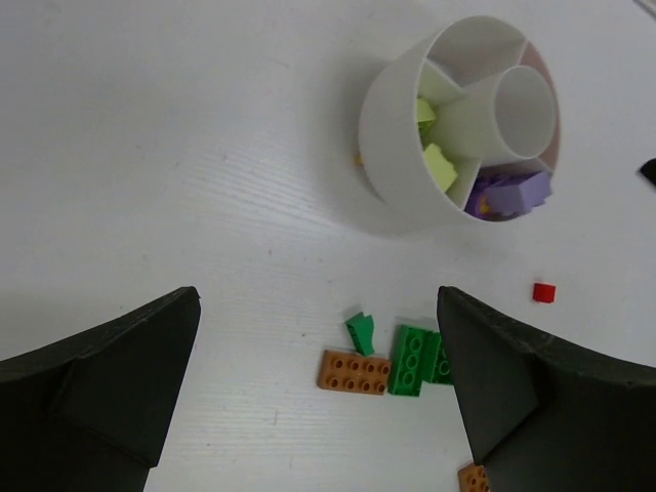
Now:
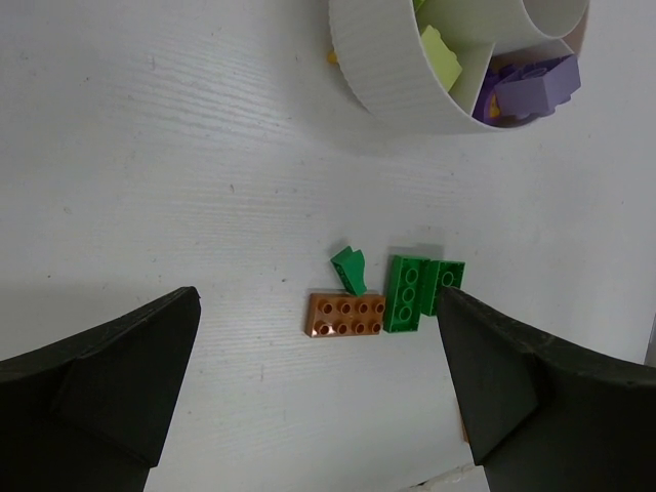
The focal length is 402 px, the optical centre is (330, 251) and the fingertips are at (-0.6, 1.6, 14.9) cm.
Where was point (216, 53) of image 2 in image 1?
[271, 152]
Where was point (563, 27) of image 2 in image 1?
[532, 150]
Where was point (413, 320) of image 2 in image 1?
[415, 386]
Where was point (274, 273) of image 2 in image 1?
[296, 327]
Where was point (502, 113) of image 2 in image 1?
[491, 210]
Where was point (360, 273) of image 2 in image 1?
[369, 336]
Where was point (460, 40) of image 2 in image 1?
[456, 155]
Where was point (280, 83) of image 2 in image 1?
[316, 176]
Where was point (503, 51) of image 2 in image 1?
[492, 165]
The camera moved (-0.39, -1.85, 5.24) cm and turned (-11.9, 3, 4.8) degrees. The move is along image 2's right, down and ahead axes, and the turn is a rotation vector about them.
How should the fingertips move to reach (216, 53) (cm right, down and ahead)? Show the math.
Match in image 1: (271, 152)
Lens distortion: small
Corrected for the turn = (271, 152) rotated by (11.9, -3, -4.8) degrees = (231, 63)
Parallax in x = 231 - 216 = 15 px
Pixels from centre = 231 - 330 = -99 px
Depth = (focal length * move right - pixels from centre * move ahead) / parallax = (402 * (-0.39) - (-99) * 5.24) / 15 = (-156.78 - (-518.76)) / 15 = 361.98 / 15 = 24.1 cm
Right of the camera = (x - centre x) * depth / focal length = (216 - 330) * 24.1 / 402 = -6.8 cm
Down from the camera = (y - centre y) * depth / focal length = (53 - 251) * 24.1 / 402 = -11.9 cm
From the fingertips = (right, down, depth) - fingertips = (-6.8, -11.9, 24.1) - (-0.6, 1.6, 14.9) = (-6.2, -13.5, 9.2) cm
Is that point where the fingertips would close? no
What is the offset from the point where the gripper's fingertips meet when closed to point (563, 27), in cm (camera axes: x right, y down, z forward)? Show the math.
Match in image 1: (532, 150)
Lens distortion: small
Corrected for the turn = (532, 150) rotated by (11.9, -3, -4.8) degrees = (508, 42)
Parallax in x = 508 - 563 = -55 px
Pixels from centre = 508 - 330 = 178 px
Depth = (focal length * move right - pixels from centre * move ahead) / parallax = (402 * (-0.39) - 178 * 5.24) / (-55) = (-156.78 - 932.72) / (-55) = -1089.5 / (-55) = 19.8 cm
Right of the camera ≈ 11.6 cm
Down from the camera ≈ -11.2 cm
From the fingertips = (right, down, depth) - fingertips = (11.6, -11.2, 19.8) - (-0.6, 1.6, 14.9) = (12.2, -12.8, 4.9) cm
Is that point where the fingertips would close? no
